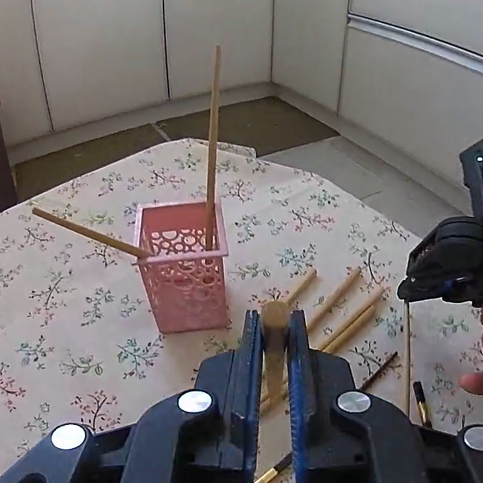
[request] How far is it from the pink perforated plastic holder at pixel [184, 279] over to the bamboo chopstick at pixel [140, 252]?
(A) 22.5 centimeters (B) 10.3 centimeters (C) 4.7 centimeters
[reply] (C)
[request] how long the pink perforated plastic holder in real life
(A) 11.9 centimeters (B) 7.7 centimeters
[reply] (A)
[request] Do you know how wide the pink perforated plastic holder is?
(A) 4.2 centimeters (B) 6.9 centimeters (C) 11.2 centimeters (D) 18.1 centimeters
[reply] (B)
